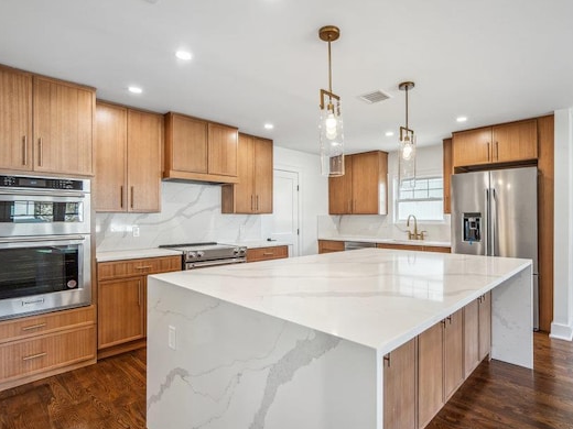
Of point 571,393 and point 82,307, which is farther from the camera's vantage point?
point 82,307

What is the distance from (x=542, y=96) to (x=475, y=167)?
1.44 meters

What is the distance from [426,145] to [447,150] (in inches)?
22.5

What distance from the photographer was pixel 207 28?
2.08 meters

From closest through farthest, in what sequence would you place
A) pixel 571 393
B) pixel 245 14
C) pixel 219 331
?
1. pixel 219 331
2. pixel 245 14
3. pixel 571 393

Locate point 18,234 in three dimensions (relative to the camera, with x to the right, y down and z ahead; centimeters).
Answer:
(-197, 15, 265)

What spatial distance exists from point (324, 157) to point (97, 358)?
8.61 feet

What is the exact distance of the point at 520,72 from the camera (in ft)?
8.30

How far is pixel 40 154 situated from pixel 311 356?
2755 mm

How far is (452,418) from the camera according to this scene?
206 cm

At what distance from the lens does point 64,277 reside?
287 cm

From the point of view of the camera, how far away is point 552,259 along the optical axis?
346cm

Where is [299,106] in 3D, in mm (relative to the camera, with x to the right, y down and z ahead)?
(136, -1103, 3482)

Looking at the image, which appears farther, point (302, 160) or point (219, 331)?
point (302, 160)

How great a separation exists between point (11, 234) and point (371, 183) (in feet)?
14.8

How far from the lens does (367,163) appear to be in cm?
560

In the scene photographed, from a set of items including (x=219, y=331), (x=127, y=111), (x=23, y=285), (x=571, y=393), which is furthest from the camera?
(x=127, y=111)

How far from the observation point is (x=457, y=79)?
2708 millimetres

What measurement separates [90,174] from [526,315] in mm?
3807

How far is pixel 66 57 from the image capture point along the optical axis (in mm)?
2520

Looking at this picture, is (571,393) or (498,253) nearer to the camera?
(571,393)

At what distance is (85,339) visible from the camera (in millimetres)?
2950

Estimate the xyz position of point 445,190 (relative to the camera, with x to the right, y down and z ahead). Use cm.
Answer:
(226, -34, 472)
